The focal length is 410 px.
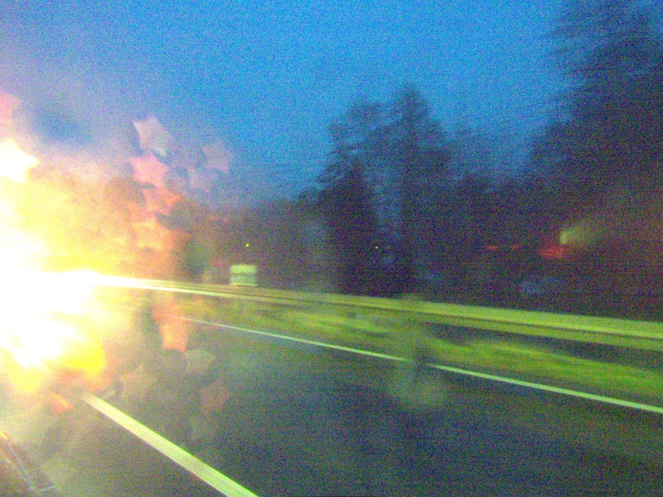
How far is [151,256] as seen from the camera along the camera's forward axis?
178 feet

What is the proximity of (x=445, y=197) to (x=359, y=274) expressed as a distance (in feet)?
107

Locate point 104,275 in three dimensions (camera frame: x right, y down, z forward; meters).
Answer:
(-5.64, 0.65, 10.44)

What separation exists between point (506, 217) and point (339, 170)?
2758cm

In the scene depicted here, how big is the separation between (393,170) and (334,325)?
18.4 meters

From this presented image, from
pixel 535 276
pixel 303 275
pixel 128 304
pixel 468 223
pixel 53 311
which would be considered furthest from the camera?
pixel 303 275

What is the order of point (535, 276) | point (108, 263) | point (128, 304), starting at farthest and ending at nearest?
1. point (108, 263)
2. point (535, 276)
3. point (128, 304)

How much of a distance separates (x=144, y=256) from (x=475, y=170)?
43.5 m

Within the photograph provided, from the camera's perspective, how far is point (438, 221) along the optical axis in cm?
3137

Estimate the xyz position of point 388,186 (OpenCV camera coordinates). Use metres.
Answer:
(6.94, -7.20, 49.13)

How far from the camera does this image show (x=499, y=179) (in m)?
33.5

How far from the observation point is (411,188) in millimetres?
46995

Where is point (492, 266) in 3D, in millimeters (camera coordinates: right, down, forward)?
(11549, 1292, 29329)

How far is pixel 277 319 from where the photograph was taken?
42.1 metres

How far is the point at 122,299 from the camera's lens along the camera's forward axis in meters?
14.2

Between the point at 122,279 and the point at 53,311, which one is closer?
the point at 53,311

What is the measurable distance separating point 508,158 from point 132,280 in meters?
34.5

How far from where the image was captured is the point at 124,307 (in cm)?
1321

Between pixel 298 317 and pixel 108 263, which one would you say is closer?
pixel 298 317

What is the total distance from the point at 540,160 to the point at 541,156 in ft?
2.68

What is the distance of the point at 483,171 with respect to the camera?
27.6 m

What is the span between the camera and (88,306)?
10.0m

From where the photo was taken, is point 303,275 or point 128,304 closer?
point 128,304
